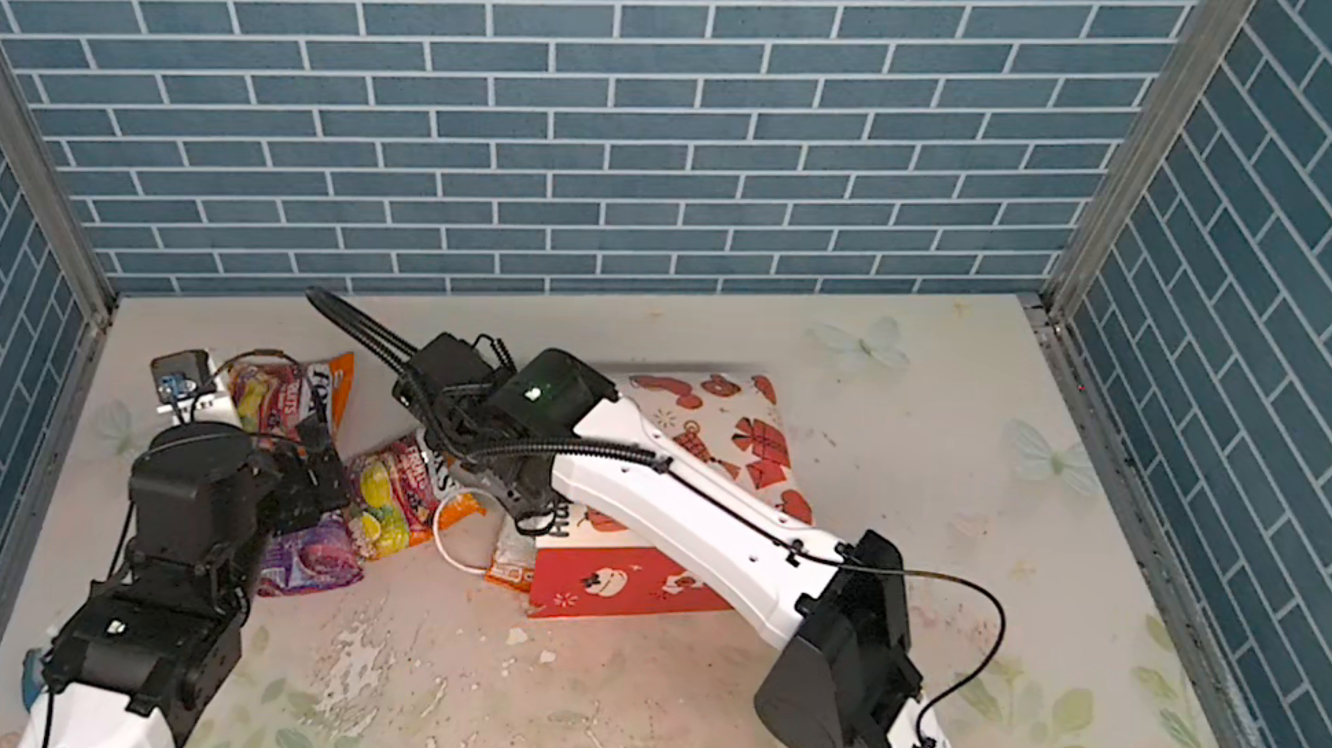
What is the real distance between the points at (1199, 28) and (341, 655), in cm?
102.9
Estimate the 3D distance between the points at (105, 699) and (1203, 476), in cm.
102.9
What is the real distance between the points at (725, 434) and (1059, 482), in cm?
41.8
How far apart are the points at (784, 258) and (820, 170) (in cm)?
14.2
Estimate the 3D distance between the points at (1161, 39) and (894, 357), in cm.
41.9
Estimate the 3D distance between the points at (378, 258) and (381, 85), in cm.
25.0
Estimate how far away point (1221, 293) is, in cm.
99.6
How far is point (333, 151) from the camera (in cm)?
112.5
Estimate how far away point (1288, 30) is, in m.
0.906
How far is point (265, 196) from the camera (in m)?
1.176
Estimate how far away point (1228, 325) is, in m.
0.988
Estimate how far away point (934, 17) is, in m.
1.000
